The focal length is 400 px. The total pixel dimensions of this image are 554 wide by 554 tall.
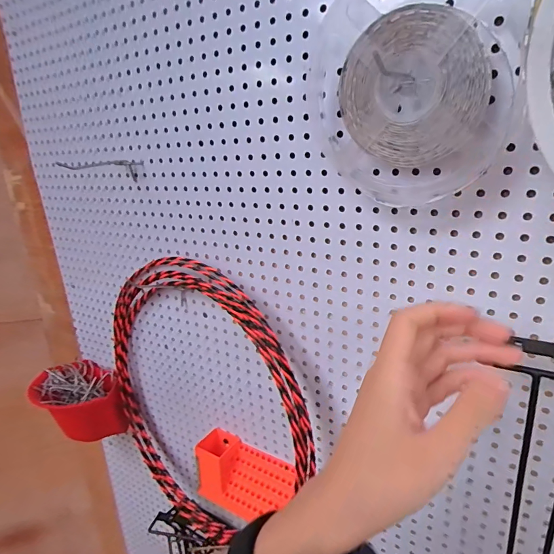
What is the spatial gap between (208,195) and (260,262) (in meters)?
0.10

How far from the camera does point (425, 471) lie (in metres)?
0.19

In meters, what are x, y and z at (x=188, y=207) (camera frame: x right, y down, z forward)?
(-0.104, -0.081, 0.468)

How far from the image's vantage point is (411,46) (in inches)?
10.48

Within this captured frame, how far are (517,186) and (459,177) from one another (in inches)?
1.56

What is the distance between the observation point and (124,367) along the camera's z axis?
0.62 metres

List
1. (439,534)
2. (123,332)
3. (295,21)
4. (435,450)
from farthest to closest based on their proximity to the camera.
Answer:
(123,332)
(439,534)
(295,21)
(435,450)

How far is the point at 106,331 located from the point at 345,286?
1.406ft

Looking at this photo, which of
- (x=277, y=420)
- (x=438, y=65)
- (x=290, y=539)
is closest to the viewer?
(x=290, y=539)

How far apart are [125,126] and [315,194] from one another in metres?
0.26

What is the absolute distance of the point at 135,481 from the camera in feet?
2.45

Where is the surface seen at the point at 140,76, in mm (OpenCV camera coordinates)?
(-150, -219, 439)

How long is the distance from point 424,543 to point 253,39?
0.54 metres

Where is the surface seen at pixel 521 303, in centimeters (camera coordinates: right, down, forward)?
(19.0, 2.1, 31.0)

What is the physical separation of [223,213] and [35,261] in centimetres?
46.1

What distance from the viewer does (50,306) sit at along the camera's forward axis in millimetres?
715

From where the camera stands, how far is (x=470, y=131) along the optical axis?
268 mm

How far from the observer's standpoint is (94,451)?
0.96m

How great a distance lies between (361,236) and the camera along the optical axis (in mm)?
364

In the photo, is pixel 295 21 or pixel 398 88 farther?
pixel 295 21

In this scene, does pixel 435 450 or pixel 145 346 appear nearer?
pixel 435 450

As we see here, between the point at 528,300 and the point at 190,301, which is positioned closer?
the point at 528,300

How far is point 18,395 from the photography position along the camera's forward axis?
807 millimetres
